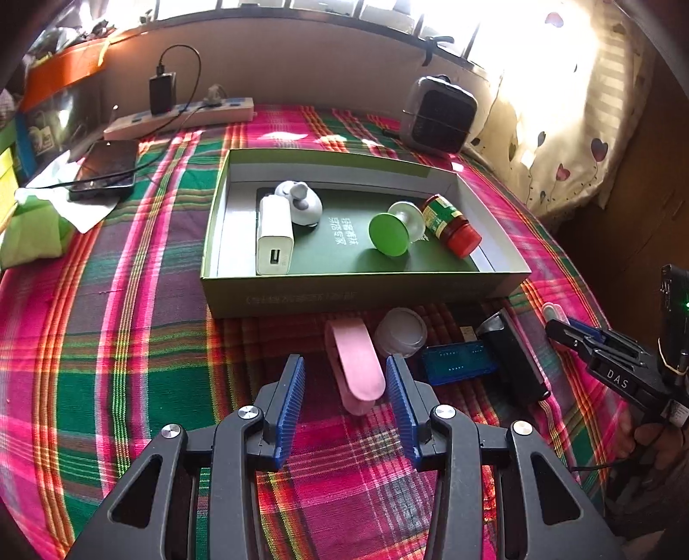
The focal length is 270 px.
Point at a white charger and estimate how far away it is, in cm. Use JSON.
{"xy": [274, 235], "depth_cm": 13.7}
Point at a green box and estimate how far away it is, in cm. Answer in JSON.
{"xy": [358, 297], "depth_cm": 15.1}
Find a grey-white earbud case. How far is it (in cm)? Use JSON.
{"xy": [302, 203], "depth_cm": 18.5}
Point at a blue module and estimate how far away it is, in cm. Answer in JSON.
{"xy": [459, 364], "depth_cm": 14.2}
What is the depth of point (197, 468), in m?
0.06
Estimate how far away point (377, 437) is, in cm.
12.0
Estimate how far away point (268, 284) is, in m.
0.12
